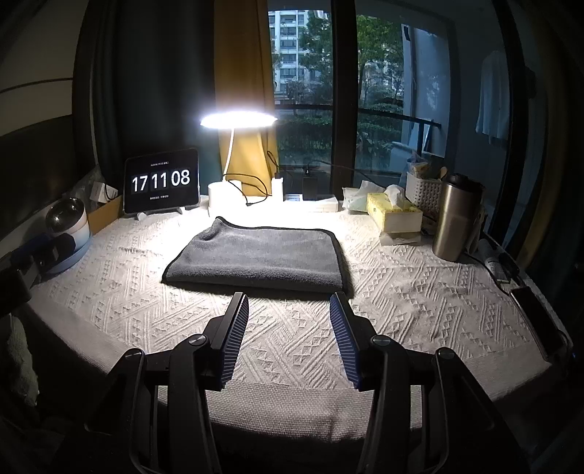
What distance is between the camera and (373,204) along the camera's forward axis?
48.8cm

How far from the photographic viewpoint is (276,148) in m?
0.606

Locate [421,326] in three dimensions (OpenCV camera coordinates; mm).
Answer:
(179, 119, 250)

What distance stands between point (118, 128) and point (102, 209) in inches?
11.96

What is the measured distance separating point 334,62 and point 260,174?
1.518ft

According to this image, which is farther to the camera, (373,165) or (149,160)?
(373,165)

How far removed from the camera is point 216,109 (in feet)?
1.721

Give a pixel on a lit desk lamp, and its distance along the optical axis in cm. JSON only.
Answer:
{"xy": [237, 120], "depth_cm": 40.0}

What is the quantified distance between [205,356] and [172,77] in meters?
0.719

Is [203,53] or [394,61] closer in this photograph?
[203,53]

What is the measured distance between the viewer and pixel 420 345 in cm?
22.3

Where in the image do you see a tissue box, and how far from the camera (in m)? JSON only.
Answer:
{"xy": [393, 216], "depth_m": 0.420}

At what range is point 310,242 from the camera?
17.02 inches

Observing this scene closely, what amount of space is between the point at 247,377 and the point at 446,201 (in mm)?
428

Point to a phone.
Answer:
(537, 313)

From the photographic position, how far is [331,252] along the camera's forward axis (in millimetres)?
395

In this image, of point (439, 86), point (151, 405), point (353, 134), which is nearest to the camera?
point (151, 405)

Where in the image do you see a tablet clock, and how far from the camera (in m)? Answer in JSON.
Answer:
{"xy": [161, 185], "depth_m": 0.575}

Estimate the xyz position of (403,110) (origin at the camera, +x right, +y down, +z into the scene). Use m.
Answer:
(1.371, -1.540, 2.133)

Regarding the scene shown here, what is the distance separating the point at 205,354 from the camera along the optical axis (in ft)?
0.234

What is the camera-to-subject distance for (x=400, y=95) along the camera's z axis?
80.32 inches

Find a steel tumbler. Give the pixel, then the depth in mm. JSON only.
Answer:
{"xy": [456, 215], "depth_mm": 331}
